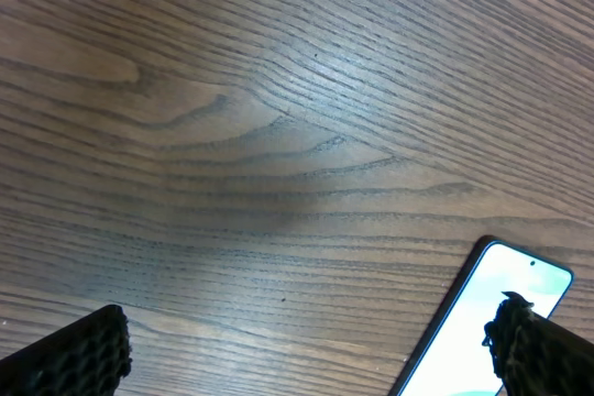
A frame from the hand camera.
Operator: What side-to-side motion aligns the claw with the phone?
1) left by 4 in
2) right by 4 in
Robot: 2
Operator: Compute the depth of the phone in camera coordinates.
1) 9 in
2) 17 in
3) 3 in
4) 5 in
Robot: 1
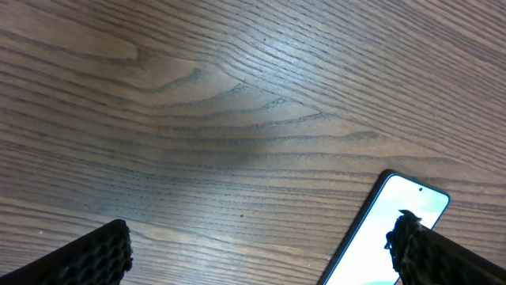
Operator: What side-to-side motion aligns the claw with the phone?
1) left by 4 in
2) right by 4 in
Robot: 2
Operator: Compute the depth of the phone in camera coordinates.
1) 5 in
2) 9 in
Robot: 2
